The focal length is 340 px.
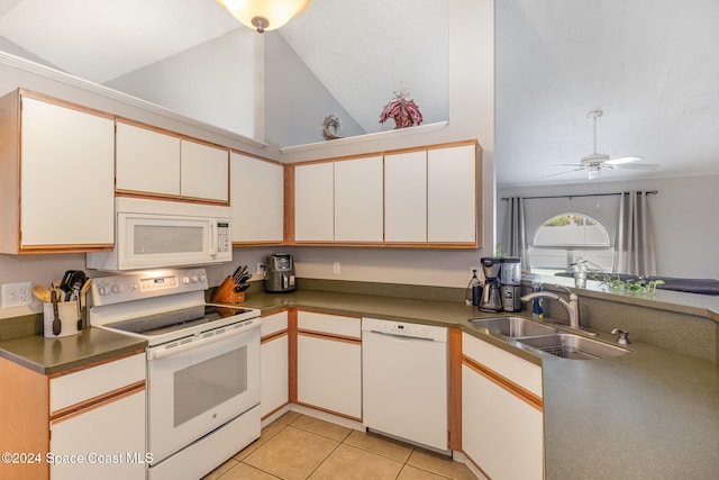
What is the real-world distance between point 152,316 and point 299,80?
2.64 metres

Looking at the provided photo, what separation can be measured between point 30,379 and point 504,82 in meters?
4.34

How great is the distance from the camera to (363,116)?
430 centimetres

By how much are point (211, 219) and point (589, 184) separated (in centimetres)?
679

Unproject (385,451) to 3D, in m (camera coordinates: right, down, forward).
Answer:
(0.17, 1.34, 2.15)

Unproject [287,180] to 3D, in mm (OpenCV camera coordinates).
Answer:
(-646, -531, 3023)

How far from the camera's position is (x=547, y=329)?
195 centimetres

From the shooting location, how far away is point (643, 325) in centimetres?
161

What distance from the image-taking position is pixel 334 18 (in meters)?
3.10

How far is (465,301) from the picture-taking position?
2535 millimetres

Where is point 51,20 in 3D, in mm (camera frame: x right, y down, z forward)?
(-2127, -1511, 2340)

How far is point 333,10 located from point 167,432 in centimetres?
336

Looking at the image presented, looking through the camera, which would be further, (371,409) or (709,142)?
(709,142)

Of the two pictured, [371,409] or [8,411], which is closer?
[8,411]

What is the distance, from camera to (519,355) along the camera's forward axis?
1495 millimetres

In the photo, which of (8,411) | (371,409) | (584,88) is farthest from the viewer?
(584,88)

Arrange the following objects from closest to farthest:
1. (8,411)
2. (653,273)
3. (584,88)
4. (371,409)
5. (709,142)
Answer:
1. (8,411)
2. (371,409)
3. (584,88)
4. (709,142)
5. (653,273)

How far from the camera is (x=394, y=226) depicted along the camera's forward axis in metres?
2.54

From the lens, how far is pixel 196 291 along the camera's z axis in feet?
7.91

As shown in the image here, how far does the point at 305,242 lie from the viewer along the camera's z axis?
292 centimetres

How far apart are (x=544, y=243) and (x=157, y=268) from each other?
6.93 m

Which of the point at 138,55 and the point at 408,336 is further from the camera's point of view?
the point at 138,55

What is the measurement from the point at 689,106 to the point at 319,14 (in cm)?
403
